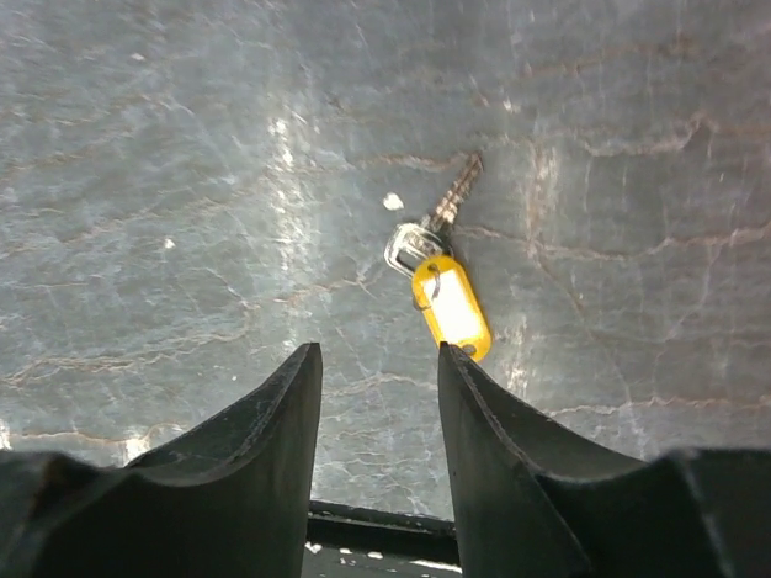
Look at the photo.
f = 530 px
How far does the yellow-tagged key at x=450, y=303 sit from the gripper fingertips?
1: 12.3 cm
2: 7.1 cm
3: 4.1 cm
2
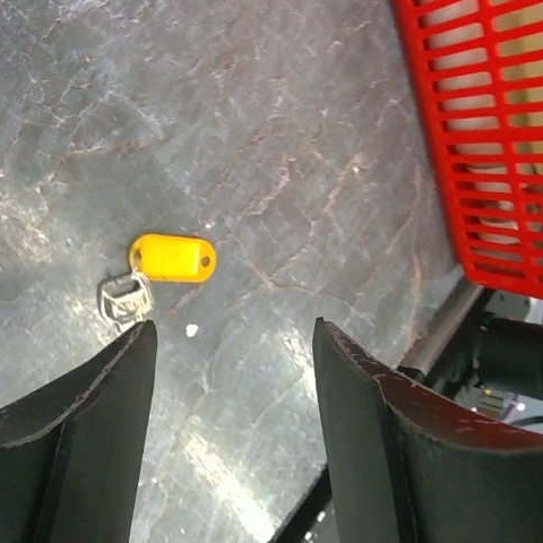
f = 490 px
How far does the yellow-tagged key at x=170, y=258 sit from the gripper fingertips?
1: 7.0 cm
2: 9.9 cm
2
